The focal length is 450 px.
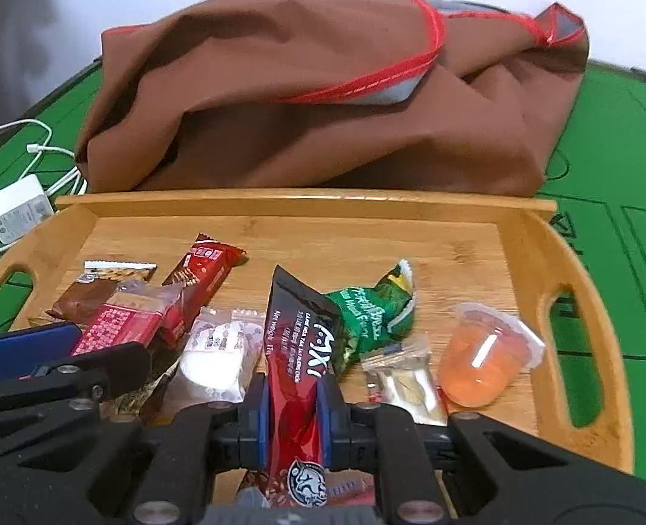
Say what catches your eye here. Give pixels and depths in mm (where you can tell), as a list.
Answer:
- dark red sachet (296,367)
- orange jelly cup (484,361): 190 mm
- green packet (372,313): 215 mm
- white sweet packet (215,358): 208 mm

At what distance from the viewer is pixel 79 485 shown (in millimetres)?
56

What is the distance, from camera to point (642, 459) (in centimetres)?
17.8

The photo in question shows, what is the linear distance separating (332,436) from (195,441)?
0.110 ft

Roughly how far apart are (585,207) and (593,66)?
1.406 feet

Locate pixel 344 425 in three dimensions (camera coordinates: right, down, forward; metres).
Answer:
(0.005, 0.038, 0.100)

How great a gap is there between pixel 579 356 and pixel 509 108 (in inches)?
7.04

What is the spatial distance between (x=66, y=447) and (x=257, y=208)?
0.823 feet

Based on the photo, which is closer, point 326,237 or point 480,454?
point 480,454

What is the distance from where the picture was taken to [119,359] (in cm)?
15.2

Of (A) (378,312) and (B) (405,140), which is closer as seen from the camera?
(A) (378,312)

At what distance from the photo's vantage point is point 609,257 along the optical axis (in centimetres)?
28.5

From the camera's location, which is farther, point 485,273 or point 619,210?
point 619,210

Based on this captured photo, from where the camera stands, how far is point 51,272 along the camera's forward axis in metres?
0.279

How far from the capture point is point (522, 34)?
35.9cm

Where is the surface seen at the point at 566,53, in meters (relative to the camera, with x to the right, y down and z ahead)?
(0.334, -0.281, 0.499)

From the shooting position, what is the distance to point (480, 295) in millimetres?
254

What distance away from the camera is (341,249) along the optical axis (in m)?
0.286
